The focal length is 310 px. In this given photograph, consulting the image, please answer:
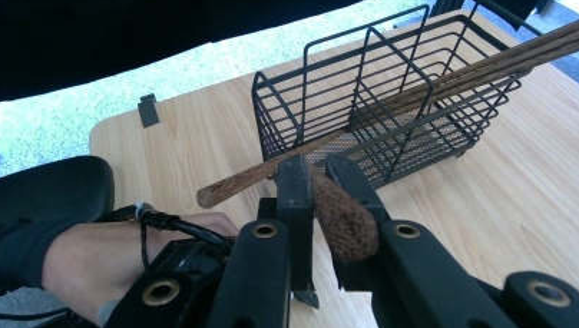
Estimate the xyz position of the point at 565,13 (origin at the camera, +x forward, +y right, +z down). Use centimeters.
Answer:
(140.1, 124.0, -67.7)

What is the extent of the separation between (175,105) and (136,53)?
86.4 cm

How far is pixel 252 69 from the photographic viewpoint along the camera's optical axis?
141.4cm

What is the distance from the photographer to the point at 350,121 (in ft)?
1.064

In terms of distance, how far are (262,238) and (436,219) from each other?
11.16 inches

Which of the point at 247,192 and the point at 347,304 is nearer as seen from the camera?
the point at 347,304

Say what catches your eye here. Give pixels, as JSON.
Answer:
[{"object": "black wire basket", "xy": [386, 98]}]

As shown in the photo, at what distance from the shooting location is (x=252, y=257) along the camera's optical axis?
0.062 m

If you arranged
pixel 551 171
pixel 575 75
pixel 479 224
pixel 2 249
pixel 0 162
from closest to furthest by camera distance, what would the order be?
pixel 2 249, pixel 479 224, pixel 551 171, pixel 0 162, pixel 575 75

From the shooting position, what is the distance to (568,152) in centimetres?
34.2

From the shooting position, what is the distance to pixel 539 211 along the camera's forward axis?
0.306 metres

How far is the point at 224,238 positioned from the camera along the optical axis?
0.183 meters

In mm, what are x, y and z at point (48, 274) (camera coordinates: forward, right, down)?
(211, -165, 76)

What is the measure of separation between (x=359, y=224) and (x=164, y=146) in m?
0.344

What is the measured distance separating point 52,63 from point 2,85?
176 millimetres

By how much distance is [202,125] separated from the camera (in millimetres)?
389

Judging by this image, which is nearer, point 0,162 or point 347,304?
point 347,304

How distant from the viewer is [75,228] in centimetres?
22.8
